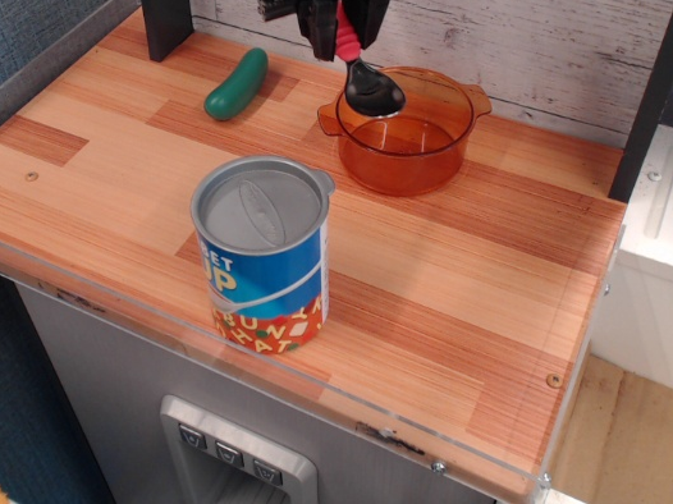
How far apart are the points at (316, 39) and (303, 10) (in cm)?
1.8
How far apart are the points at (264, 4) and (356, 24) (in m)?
0.073
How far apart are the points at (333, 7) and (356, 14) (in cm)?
4.3
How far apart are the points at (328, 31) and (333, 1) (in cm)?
2.1
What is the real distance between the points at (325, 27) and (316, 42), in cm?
1.2
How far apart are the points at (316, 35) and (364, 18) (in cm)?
3.6
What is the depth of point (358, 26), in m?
0.465
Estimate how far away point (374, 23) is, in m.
0.450
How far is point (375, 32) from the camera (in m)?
0.457
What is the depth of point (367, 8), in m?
0.444
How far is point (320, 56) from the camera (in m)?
0.454
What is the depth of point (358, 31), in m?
0.467
